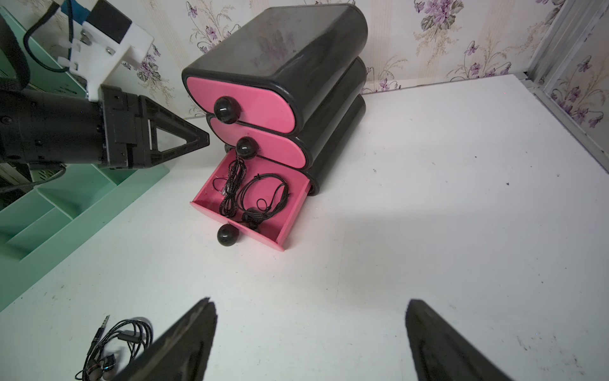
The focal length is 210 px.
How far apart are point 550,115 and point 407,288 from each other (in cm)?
37.8

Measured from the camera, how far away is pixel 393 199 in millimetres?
321

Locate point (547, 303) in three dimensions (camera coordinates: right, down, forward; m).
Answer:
(0.250, 0.111, 0.221)

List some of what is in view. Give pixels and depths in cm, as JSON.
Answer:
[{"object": "drawer cabinet", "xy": [297, 49], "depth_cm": 24.5}]

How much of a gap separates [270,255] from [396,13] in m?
0.47

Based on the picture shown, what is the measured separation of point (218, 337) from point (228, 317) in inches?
0.88

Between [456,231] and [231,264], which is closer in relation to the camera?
[456,231]

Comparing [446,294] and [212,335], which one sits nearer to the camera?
[212,335]

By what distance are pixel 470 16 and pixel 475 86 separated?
118 mm

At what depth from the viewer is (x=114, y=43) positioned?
214 millimetres

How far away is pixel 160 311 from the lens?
11.47 inches

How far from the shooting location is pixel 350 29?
11.17 inches

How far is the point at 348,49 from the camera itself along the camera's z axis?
281 millimetres

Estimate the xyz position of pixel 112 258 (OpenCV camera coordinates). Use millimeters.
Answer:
(-325, 108, 358)

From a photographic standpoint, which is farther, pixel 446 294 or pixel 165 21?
pixel 165 21

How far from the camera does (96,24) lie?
20.4 centimetres

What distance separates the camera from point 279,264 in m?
0.30

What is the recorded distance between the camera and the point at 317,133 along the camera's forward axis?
0.920ft
